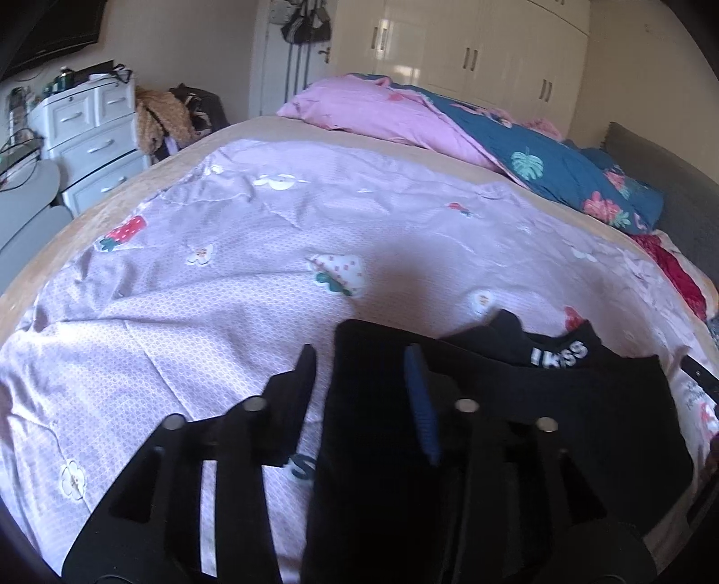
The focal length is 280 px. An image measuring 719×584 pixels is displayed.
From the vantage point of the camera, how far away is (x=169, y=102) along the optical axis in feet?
3.348

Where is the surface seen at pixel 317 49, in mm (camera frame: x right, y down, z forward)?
(-455, -2566, 2155)

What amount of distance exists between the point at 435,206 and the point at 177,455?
44.3 centimetres

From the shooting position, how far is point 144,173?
0.446 meters

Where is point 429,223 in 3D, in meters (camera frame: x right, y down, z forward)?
(0.100, -0.089, 0.379)

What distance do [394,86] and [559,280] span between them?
1.051m

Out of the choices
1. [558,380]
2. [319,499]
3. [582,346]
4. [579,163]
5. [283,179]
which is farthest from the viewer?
[579,163]

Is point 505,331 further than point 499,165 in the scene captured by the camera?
No

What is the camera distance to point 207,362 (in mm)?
170

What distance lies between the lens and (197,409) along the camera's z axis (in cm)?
14.8

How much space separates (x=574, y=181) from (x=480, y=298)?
855mm

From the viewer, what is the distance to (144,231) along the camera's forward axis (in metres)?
0.266

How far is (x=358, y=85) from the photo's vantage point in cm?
91.3

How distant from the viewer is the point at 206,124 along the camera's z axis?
143.6cm

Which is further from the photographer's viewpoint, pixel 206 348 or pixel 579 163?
pixel 579 163

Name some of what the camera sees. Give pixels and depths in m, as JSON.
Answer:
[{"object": "lilac strawberry bedspread", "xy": [225, 279], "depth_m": 0.224}, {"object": "small black garment", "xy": [539, 404], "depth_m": 0.181}]

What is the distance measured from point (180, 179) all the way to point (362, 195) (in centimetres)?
32.8

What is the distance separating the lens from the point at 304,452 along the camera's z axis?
14.5 cm
